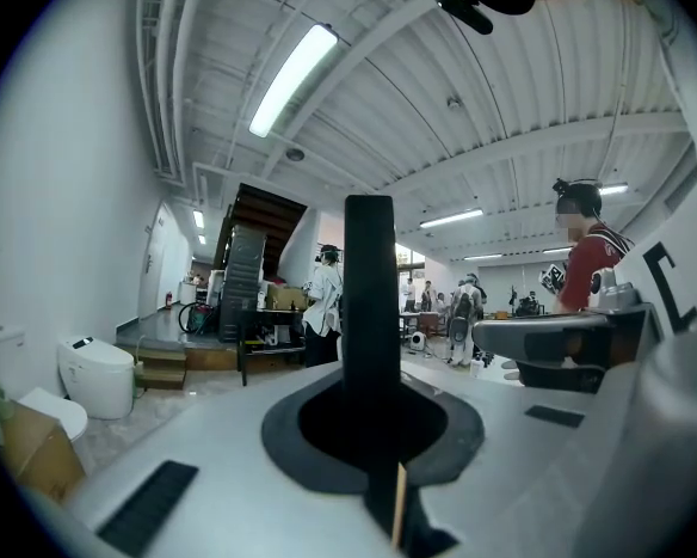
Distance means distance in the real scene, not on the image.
Question: What's the length of the vector from the spot at pixel <277, 239> to the spot at pixel <314, 250>? Tell me briefly.
Answer: Approximately 1.16 meters.

Question: What's the length of the vector from the spot at pixel <208, 335> to the spot at pixel <275, 359>? Tell me briefly.
Answer: Approximately 1.15 meters.

Question: What's the length of the vector from the spot at pixel <472, 143> to the spot at pixel <451, 143>? Tell me briefly.
Answer: Approximately 0.24 meters.

Question: Given 3 meters, is the spot at pixel <472, 143> nearer the camera than that? Return a boolean.
Answer: true

Question: distance from camera to the spot at pixel <314, 250>? Tell me briefly.
Answer: About 3.13 meters.

